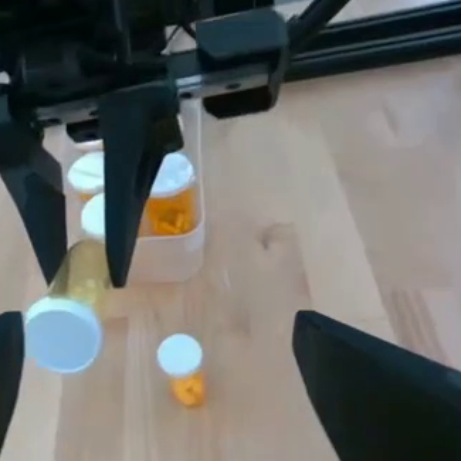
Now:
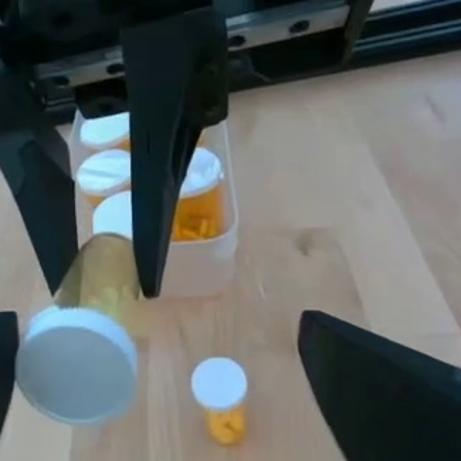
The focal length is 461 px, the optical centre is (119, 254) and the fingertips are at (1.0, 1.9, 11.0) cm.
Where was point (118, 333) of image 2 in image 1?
[92, 316]
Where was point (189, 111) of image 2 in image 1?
[149, 149]
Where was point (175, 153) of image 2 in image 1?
[138, 182]
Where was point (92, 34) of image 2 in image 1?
[79, 92]
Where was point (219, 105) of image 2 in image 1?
[174, 142]
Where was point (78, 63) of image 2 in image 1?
[68, 108]
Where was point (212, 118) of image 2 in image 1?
[170, 149]
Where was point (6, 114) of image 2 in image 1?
[14, 152]
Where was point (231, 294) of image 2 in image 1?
[199, 281]
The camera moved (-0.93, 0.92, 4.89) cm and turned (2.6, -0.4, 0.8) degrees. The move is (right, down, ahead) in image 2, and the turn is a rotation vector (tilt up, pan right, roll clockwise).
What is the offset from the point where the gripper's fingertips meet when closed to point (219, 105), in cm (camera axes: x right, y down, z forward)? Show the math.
In image 1: (174, 142)
Lens distortion: small
Corrected for the turn = (174, 142) rotated by (-2.6, 0.4, -0.8) degrees = (175, 163)
Parallax in y = 163 - 105 = 58 px
Pixels from centre = 163 - 254 = -91 px
Depth = (focal length * move down - pixels from centre * move ahead) / parallax = (461 * 0.92 - (-91) * 4.89) / 58 = (424.12 - (-444.99)) / 58 = 869.11 / 58 = 15.0 cm
Right of the camera = (x - centre x) * depth / focal length = (219 - 119) * 15.0 / 461 = 3.3 cm
Down from the camera = (y - centre y) * depth / focal length = (105 - 254) * 15.0 / 461 = -4.8 cm
From the fingertips = (right, down, depth) - fingertips = (3.3, -4.8, 15.0) - (1.0, 1.9, 11.0) = (2.3, -6.7, 4.0) cm
Between the fingers? no
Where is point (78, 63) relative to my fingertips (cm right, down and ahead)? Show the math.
In image 1: (68, 108)
Lens distortion: small
Corrected for the turn = (68, 108) rotated by (-2.6, 0.4, -0.8) degrees = (70, 131)
Parallax in y = 131 - 63 = 68 px
Pixels from centre = 131 - 254 = -123 px
Depth = (focal length * move down - pixels from centre * move ahead) / parallax = (461 * 0.92 - (-123) * 4.89) / 68 = (424.12 - (-601.47)) / 68 = 1025.59 / 68 = 15.1 cm
Right of the camera = (x - centre x) * depth / focal length = (78 - 119) * 15.1 / 461 = -1.3 cm
Down from the camera = (y - centre y) * depth / focal length = (63 - 254) * 15.1 / 461 = -6.3 cm
From the fingertips = (right, down, depth) - fingertips = (-1.3, -6.3, 15.1) - (1.0, 1.9, 11.0) = (-2.3, -8.2, 4.1) cm
Between the fingers? no
